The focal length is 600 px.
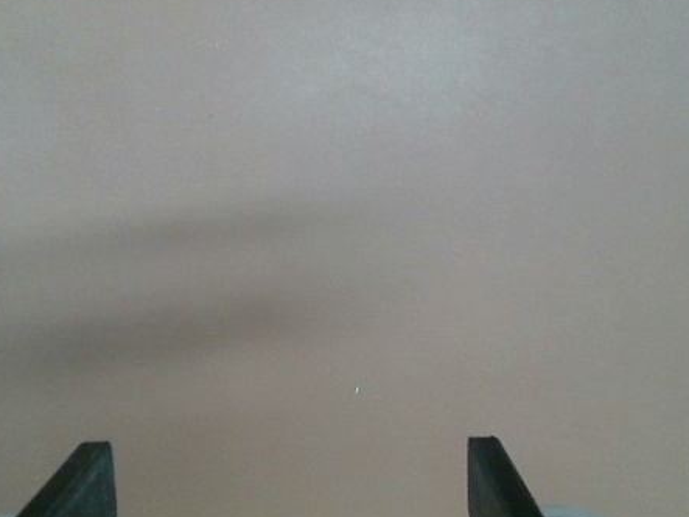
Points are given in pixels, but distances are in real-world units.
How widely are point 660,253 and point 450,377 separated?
249mm

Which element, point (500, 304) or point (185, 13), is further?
point (500, 304)

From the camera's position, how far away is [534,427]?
657 mm

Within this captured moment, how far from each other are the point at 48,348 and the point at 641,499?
0.660 metres

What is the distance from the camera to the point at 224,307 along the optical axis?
61.0 cm

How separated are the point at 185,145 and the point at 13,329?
0.852 feet

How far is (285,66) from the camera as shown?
1.827 feet

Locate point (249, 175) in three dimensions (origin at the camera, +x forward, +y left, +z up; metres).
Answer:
(0.579, 0.092, 0.081)

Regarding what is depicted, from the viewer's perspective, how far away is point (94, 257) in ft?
1.940

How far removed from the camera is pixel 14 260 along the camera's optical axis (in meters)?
0.589

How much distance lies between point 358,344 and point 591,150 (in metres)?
0.303

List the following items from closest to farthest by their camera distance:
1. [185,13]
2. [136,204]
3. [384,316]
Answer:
[185,13]
[136,204]
[384,316]

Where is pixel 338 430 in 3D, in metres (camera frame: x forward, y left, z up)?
(0.648, 0.007, -0.182)

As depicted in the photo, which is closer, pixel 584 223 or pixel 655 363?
pixel 584 223

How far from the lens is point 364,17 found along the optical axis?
550mm

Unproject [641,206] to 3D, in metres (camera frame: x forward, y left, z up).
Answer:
(0.605, -0.298, 0.053)

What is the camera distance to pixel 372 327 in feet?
2.041

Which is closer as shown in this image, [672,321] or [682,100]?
[682,100]

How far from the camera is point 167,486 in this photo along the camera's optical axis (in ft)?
2.144

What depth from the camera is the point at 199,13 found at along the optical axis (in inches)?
21.33

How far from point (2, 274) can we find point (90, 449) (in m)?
0.530

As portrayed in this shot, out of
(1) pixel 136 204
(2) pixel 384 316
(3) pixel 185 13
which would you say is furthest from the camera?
(2) pixel 384 316

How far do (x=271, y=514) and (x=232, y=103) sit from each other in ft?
1.440
